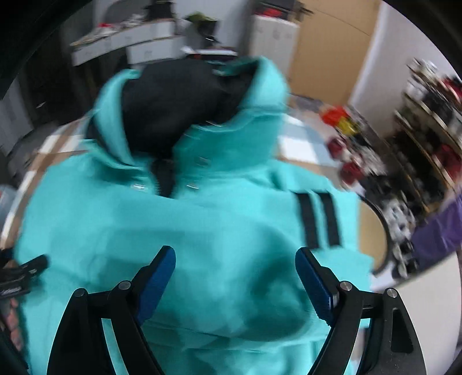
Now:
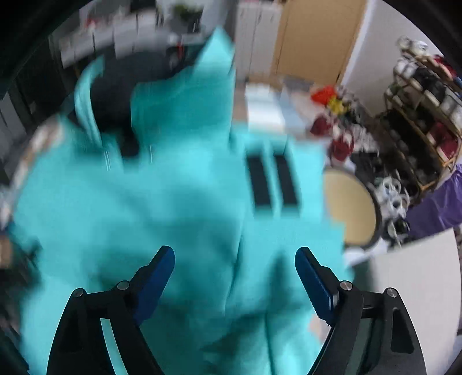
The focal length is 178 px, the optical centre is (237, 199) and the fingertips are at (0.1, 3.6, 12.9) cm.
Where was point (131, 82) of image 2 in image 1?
[167, 104]
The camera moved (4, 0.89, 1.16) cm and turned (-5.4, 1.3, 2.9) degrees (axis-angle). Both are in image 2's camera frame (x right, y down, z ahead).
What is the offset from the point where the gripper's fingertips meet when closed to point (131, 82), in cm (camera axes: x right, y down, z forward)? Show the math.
Match in image 1: (167, 104)
Lens distortion: too large to triangulate
Depth ≈ 14.1 cm
Right of the camera ≈ -11.9 cm
Down from the camera ≈ -13.1 cm
From the fingertips = (right, down, depth) - fingertips = (-11.9, -13.1, 14.1) - (0.1, 3.6, 12.9) = (-12.0, -16.7, 1.2) cm
Would closing now pinch that exact spot? no
